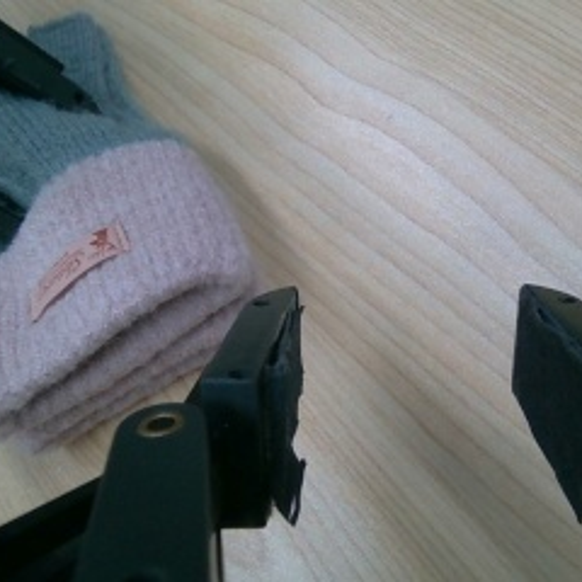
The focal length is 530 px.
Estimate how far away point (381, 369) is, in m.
0.151
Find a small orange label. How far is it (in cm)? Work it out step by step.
Location: (81, 267)
Edges: (29, 301), (122, 231)
Apparent size = sqrt((122 - 29)^2 + (301 - 231)^2) = 116 px
Real size ≈ 2.9 cm
Depth = focal length * real size / apparent size = 530 * 2.9 / 116 = 13.2 cm
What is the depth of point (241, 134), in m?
0.184
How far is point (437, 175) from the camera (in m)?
0.170
